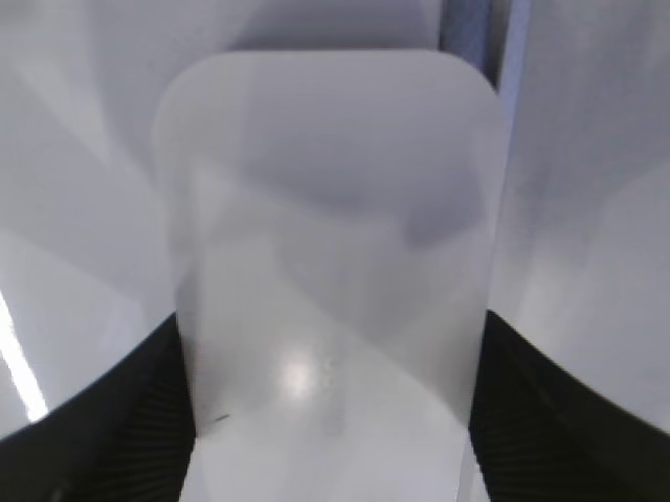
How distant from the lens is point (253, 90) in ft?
0.287

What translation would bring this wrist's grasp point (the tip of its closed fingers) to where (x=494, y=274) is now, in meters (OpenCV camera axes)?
(0.046, -0.013, 0.025)

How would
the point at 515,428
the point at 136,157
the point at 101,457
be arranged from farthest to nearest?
1. the point at 136,157
2. the point at 515,428
3. the point at 101,457

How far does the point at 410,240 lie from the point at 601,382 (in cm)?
11.6

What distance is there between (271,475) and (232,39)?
0.308 ft

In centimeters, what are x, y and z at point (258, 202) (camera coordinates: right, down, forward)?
(-1.4, -0.5, 9.3)

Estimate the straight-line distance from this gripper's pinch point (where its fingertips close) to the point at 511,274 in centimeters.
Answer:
5.8

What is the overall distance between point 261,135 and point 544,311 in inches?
4.23

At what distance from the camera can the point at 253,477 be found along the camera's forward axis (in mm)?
115

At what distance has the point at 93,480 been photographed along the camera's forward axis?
0.214 ft

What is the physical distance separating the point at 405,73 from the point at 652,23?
0.071 meters

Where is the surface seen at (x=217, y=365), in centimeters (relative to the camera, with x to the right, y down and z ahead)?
(-2.4, 2.7, 10.4)

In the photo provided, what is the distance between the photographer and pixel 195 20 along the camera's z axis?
0.103 metres

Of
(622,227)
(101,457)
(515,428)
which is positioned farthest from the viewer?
(622,227)

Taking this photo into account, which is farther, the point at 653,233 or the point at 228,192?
the point at 653,233

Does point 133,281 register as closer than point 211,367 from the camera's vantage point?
No

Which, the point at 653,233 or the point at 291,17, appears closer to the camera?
the point at 291,17

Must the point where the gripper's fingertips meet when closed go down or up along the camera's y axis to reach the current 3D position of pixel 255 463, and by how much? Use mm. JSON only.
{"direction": "down", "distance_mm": 25}

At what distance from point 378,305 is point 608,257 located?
0.084 meters

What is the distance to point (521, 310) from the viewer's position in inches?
6.04

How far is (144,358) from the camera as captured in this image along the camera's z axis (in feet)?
0.305

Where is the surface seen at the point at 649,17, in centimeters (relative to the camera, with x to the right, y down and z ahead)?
(7.1, -4.9, 11.7)

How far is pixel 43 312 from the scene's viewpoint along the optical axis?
0.426 ft

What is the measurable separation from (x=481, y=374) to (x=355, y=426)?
0.094ft

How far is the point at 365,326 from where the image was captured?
10.2cm

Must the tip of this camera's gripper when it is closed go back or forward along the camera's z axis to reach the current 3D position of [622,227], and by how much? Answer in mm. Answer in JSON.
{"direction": "forward", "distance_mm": 22}

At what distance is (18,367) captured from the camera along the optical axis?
13.7 cm
